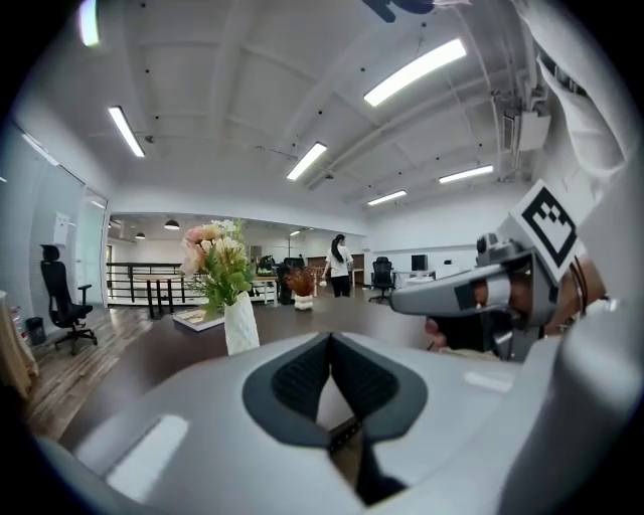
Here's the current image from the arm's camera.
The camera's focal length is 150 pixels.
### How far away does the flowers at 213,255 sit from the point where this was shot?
Roughly 0.23 metres.

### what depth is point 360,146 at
Roughly 2.75 metres.

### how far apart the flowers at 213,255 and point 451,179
Roughly 4.14 metres.

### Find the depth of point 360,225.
Roughly 5.59 metres.

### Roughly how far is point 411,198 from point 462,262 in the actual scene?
Roughly 2.48 metres.

